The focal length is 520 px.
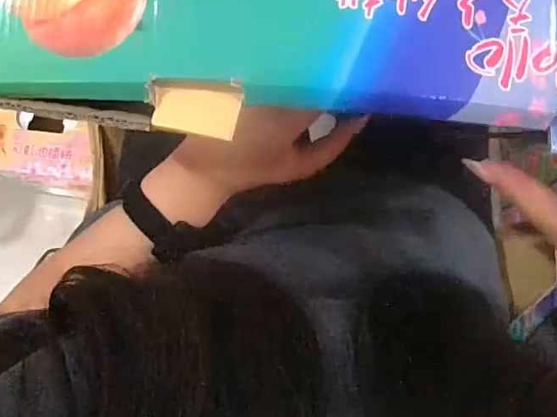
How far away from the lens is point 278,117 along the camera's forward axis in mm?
355

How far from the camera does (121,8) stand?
195 mm

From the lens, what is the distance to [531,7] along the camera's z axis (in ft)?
0.64

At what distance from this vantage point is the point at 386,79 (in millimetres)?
202

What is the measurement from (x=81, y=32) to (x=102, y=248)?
0.20 meters

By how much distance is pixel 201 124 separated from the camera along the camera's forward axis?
8.19 inches

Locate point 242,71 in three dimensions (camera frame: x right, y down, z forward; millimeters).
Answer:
(-14, -54, 200)

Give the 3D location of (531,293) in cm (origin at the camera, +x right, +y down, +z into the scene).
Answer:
(27.0, 9.0, 50.0)

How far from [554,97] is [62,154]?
2.463 ft

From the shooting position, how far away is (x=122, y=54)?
0.20 m

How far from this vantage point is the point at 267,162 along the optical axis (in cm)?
36.6

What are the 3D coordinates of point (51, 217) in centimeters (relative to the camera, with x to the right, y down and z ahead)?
(-44.7, 1.9, 95.8)

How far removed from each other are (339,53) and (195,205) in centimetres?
20.5

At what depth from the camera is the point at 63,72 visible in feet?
0.66

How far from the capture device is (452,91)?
20.2 cm
